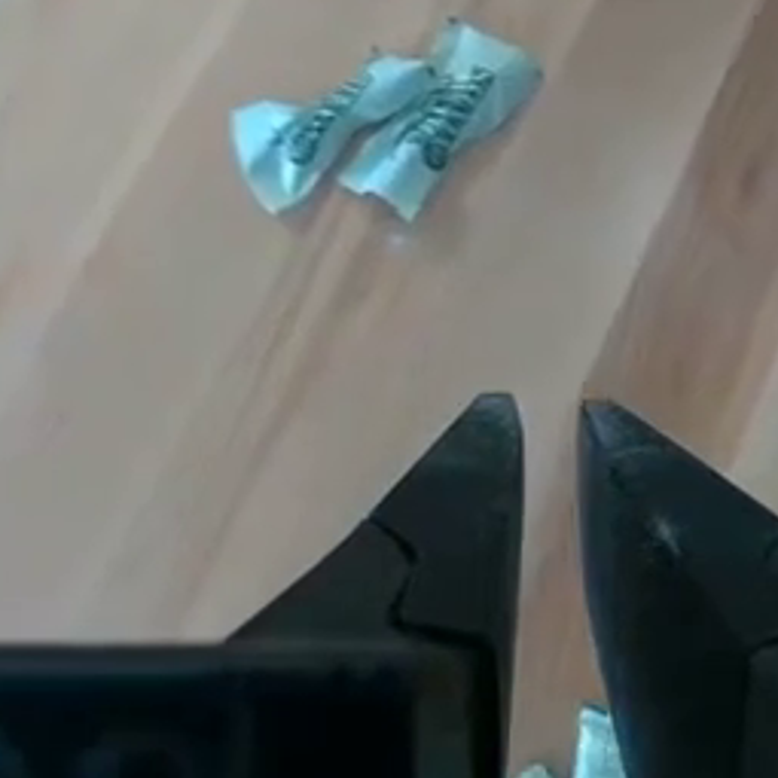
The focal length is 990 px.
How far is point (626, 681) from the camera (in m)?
0.086
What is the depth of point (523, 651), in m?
0.250
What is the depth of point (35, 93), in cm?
27.8
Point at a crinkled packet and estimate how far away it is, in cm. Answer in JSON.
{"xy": [288, 138], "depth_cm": 27.1}
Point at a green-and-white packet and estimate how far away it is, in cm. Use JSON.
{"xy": [483, 68], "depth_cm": 27.7}
